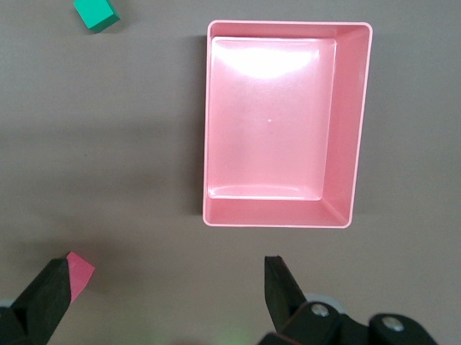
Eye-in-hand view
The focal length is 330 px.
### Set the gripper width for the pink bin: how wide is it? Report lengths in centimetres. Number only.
25.3

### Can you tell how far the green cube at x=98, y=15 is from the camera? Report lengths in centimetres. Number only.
52.8

